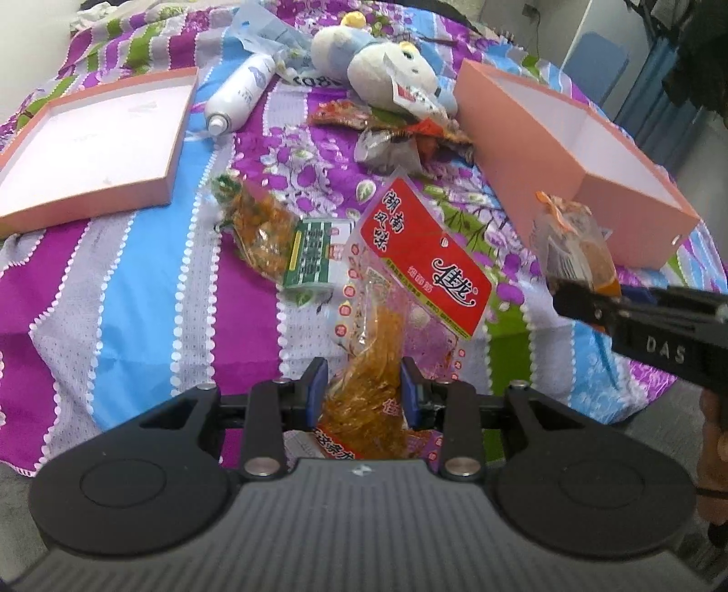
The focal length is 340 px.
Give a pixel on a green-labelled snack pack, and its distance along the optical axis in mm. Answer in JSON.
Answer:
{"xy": [273, 232], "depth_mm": 253}

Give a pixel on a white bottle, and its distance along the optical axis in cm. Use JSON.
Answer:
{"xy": [240, 90], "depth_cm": 36.3}

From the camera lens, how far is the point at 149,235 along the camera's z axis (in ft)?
0.83

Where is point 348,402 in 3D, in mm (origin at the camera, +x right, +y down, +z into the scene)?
(-6, 49, 138)

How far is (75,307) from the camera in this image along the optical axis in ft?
0.63

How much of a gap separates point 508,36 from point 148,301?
2.46m

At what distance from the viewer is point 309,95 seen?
471mm

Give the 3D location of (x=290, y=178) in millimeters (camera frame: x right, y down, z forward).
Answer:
(-77, -112, 339)

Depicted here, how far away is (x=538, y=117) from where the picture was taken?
0.53m

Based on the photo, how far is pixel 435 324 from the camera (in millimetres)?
193

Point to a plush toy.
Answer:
(381, 73)

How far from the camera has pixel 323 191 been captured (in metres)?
0.33

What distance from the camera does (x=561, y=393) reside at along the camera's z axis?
0.27 metres

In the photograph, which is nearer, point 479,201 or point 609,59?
point 479,201

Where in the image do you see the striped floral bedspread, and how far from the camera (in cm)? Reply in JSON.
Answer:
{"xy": [113, 282], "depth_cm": 21.5}

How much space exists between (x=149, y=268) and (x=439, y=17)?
837mm

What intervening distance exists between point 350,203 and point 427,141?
15.5 cm

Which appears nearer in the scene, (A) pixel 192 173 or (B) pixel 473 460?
(B) pixel 473 460

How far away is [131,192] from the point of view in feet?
0.83

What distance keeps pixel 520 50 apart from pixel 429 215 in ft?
2.86

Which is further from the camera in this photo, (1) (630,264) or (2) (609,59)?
(2) (609,59)

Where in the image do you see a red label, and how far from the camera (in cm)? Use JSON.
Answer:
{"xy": [422, 254], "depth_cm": 19.4}

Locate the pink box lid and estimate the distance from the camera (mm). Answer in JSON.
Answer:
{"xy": [91, 136], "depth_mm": 332}
